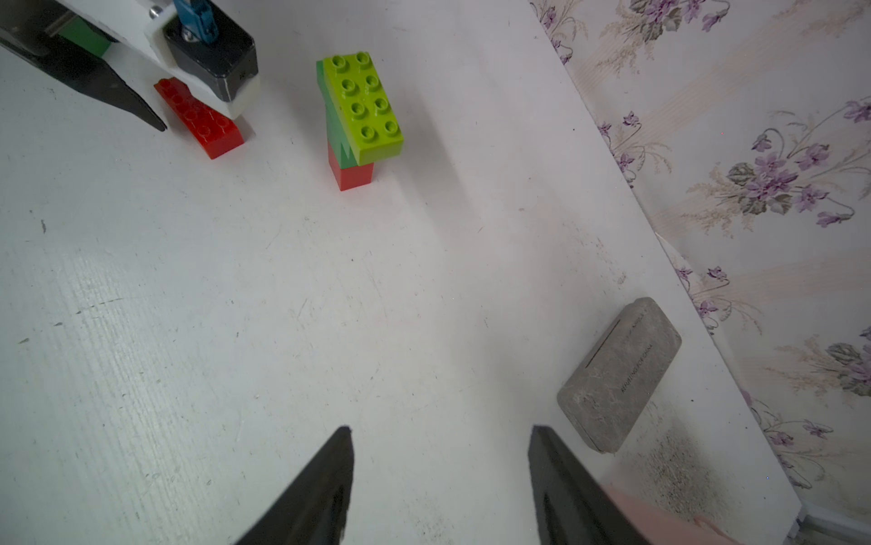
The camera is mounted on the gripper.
Aiming the tool tip at the green brick at [352, 80] without moving forward requires 60 millimeters left and 102 millimeters up.
The TCP must translate sideways to align with the grey block at [606, 392], by 165 millimeters right.
The fingertips would come level with the grey block at [606, 392] after a forward move of 161 millimeters.
The camera sees the green brick at [352, 80] at a depth of 203 millimeters.
